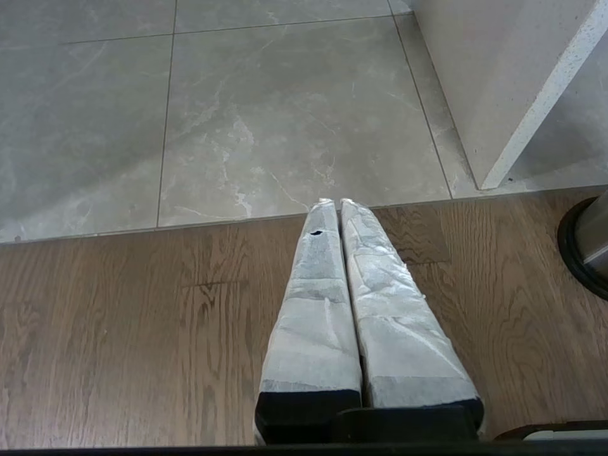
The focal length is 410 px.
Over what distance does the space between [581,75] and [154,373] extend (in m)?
1.166

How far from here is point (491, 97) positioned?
2.534 feet

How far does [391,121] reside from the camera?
0.964 metres

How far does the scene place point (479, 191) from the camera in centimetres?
86.4

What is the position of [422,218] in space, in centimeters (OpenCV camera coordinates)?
(23.6, -1.8, 83.5)

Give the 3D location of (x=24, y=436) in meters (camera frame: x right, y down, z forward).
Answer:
(-0.448, 0.333, 0.650)

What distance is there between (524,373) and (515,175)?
0.412 m

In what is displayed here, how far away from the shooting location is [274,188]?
87.5 centimetres

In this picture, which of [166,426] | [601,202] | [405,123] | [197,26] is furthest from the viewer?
[197,26]

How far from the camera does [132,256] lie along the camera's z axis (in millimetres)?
801

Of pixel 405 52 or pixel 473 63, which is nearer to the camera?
pixel 473 63

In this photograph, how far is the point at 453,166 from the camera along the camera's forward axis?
0.897 m

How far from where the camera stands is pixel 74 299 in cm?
76.0

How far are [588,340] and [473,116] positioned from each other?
0.468 metres

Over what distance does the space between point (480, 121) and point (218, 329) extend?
0.639m

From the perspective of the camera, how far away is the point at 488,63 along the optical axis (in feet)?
2.514

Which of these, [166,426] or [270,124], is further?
[270,124]

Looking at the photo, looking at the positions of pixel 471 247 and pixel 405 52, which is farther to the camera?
pixel 405 52

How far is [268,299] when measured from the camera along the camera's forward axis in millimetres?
756

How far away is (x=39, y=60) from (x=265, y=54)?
596 mm

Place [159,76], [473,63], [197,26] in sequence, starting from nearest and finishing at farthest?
[473,63], [159,76], [197,26]

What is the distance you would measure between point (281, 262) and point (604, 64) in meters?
0.961

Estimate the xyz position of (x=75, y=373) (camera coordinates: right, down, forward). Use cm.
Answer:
(-39.1, 24.8, 69.6)
